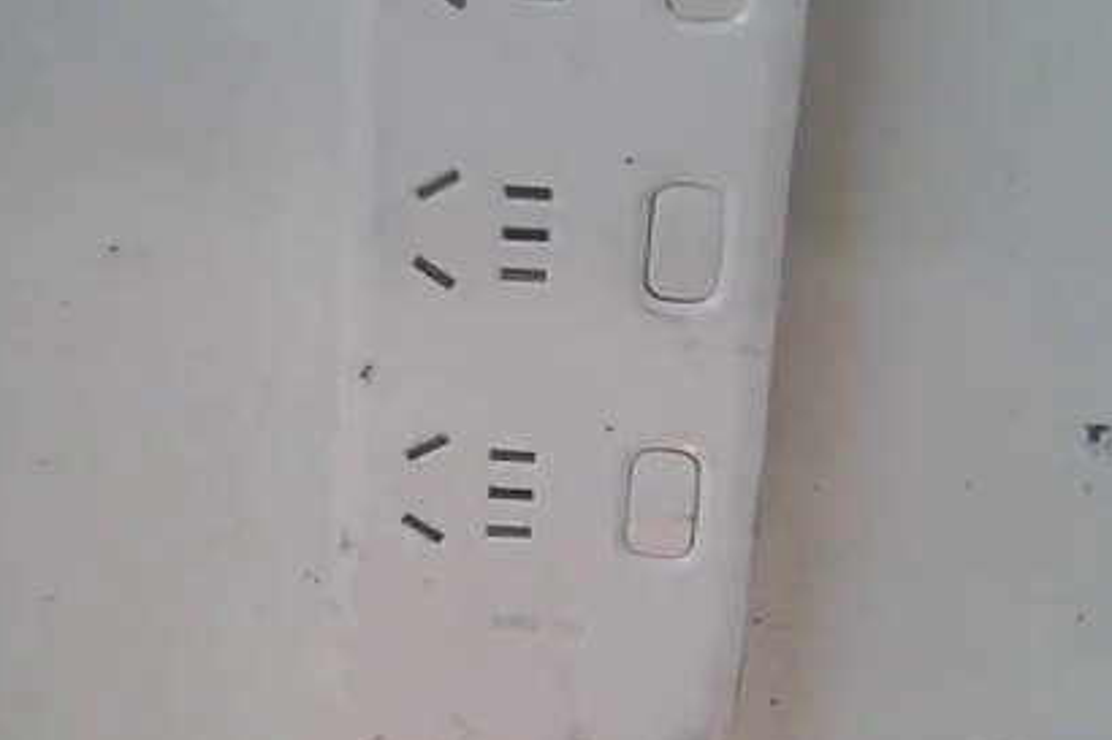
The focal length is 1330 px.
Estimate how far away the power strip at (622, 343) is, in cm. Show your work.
Physical size ~ 6.7 cm
Edge pixels: (351, 330), (771, 351)
Apparent size = sqrt((771 - 351)**2 + (351 - 330)**2) = 421 px
Distance from the camera = focal length * physical size / apparent size = 1330 * 6.7 / 421 = 21.2 cm
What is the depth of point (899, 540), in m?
0.240
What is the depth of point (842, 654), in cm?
24.4
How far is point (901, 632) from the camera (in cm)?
24.2
